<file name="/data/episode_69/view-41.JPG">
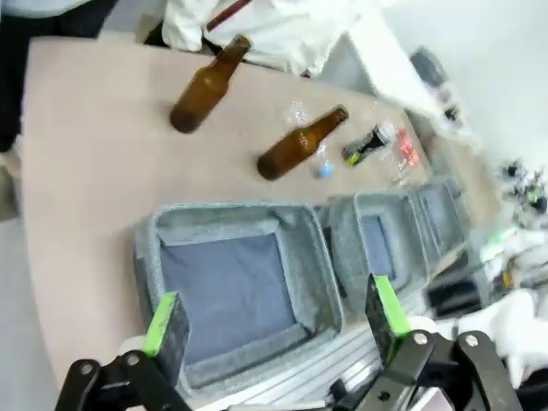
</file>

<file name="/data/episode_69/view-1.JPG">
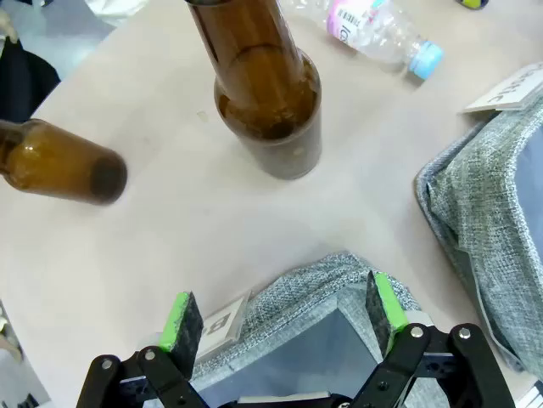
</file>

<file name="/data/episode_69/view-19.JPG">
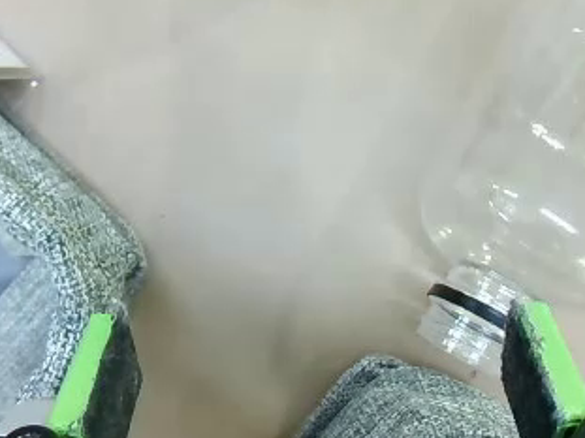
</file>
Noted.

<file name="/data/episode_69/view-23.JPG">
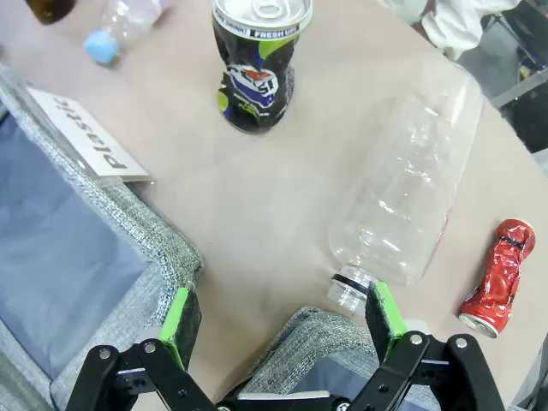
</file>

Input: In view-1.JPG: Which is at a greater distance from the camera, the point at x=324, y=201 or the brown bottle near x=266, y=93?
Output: the point at x=324, y=201
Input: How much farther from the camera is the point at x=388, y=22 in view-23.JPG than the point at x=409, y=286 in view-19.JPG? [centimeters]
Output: 4.7 centimetres
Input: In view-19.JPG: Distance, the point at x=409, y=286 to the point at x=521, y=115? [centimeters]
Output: 8.6 centimetres
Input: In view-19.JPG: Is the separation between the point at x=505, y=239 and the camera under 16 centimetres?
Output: no
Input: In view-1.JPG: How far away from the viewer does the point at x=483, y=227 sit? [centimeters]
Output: 14.6 centimetres
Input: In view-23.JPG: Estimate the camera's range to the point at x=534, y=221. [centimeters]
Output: 31.3 centimetres
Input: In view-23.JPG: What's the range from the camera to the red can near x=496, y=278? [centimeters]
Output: 25.3 centimetres
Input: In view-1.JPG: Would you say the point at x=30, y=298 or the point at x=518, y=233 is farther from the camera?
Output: the point at x=30, y=298
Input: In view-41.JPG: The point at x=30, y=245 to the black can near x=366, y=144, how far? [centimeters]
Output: 67.1 centimetres
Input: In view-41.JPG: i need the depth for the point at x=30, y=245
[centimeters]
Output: 31.9 centimetres
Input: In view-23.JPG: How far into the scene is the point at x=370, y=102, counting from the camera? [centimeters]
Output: 29.1 centimetres
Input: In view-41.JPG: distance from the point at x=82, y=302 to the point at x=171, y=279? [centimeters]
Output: 12.3 centimetres
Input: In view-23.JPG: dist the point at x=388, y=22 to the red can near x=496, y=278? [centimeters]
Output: 31.5 centimetres
